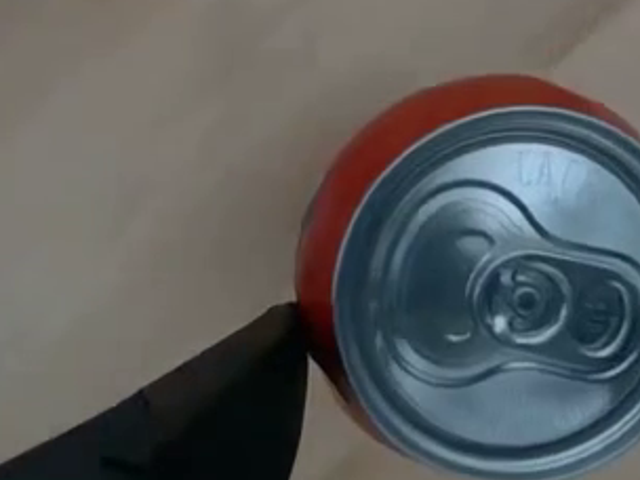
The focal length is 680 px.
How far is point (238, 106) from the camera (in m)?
0.208
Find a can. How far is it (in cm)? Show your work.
Pixel: (506, 274)
Edge pixels: (434, 463), (573, 93)
Apparent size = sqrt((573 - 434)^2 + (463 - 93)^2) = 395 px
True size: about 5.5 cm
Distance from the camera = focal length * true size / apparent size = 680 * 5.5 / 395 = 9.5 cm
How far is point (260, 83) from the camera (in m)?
0.208
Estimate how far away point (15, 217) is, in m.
0.203
